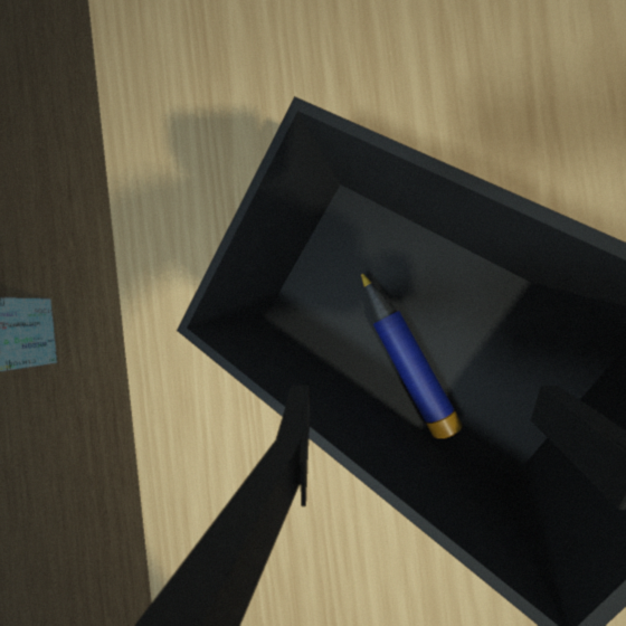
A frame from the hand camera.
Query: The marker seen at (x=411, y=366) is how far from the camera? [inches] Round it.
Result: 7
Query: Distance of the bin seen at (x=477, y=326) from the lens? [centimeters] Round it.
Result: 18
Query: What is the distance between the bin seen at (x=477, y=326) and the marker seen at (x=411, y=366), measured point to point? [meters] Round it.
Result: 0.05
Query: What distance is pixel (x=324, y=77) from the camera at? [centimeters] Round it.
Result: 21
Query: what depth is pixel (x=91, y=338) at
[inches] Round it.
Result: 59
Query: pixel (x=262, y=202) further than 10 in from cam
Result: no
